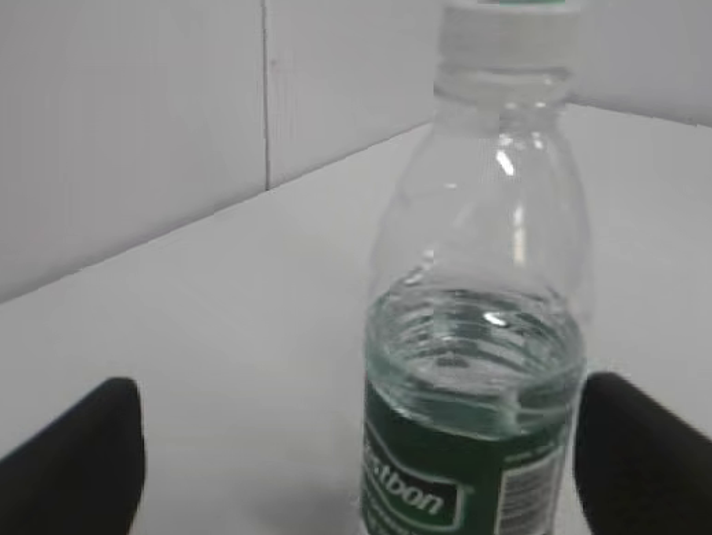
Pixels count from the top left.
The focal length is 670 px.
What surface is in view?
A plain white surface
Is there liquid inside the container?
Yes, it is partly filled with clear liquid.
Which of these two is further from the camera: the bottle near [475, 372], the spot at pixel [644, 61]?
the spot at pixel [644, 61]
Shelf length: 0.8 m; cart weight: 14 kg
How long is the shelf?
The shelf is 0.8 m long.
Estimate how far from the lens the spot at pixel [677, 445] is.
approximately 4 in
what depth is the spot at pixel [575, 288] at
approximately 15 in
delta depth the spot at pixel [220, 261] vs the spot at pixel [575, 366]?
approximately 9 in
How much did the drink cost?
Can't tell from the photo
